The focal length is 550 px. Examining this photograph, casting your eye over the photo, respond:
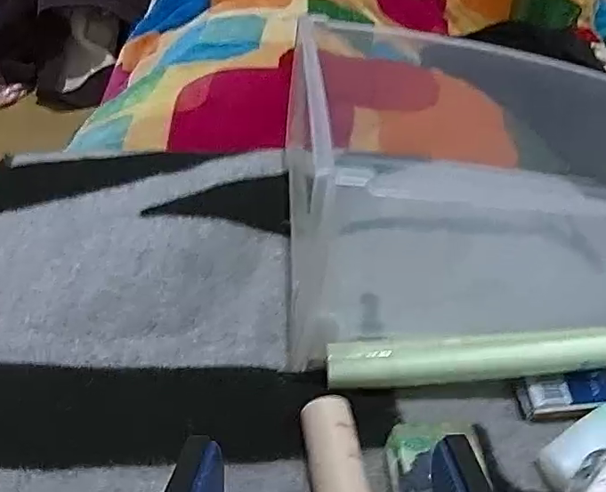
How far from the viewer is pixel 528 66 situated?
0.273 metres

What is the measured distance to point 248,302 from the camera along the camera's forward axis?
0.203m

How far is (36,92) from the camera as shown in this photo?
32.33 inches

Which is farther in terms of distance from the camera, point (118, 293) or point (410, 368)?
point (118, 293)

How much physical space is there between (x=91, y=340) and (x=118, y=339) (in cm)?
1.0

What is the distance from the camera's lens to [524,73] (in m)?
0.276

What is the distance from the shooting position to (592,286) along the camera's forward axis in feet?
0.553

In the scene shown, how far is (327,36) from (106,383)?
194mm

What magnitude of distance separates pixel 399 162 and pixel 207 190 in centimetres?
11.2

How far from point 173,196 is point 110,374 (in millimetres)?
96

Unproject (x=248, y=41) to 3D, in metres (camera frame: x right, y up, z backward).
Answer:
(-0.063, 0.234, -0.591)

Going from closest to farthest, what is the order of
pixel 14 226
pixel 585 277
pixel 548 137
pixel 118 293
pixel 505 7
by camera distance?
pixel 585 277 < pixel 118 293 < pixel 14 226 < pixel 548 137 < pixel 505 7

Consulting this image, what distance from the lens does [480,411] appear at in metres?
0.173

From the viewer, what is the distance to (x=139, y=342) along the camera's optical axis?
0.591ft

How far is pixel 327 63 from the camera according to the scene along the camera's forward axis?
10.76 inches

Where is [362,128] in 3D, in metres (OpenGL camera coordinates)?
(0.032, 0.065, -0.297)

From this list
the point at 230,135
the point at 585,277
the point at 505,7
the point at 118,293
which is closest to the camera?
the point at 585,277

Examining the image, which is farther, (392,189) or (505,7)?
(505,7)

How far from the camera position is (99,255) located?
20.7 cm

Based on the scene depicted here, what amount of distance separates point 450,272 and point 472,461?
2.98 inches

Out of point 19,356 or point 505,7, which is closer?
point 19,356

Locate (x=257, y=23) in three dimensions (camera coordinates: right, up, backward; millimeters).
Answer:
(-56, 270, -624)

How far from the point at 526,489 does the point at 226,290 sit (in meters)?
0.128
